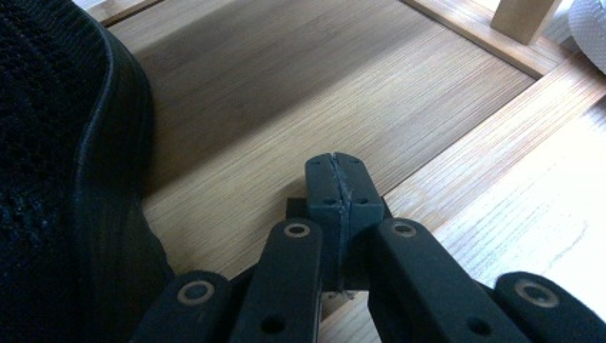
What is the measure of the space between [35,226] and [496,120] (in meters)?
0.147

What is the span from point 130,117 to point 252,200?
0.065 m

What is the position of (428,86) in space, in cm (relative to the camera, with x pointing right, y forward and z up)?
(5.6, 13.8, 3.8)

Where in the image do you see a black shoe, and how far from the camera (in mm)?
(56, 177), 79 mm

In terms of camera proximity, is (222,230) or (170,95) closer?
(222,230)

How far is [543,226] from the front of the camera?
10.7 centimetres

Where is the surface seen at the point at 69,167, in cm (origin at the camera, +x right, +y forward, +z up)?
(-6.4, 8.4, 0.1)

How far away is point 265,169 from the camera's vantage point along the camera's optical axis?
129 mm

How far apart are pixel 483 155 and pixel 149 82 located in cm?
16.1

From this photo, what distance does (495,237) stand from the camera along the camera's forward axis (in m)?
0.107

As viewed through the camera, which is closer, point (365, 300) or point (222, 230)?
point (365, 300)

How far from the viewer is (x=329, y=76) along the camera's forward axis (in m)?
0.149

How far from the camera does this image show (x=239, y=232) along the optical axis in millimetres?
117

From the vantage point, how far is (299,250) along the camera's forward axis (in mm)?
65

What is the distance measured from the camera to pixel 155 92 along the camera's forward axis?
15.9 centimetres

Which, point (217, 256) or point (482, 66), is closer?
point (217, 256)

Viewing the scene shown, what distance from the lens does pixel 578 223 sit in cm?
10.6

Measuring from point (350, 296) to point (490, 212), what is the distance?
0.061m
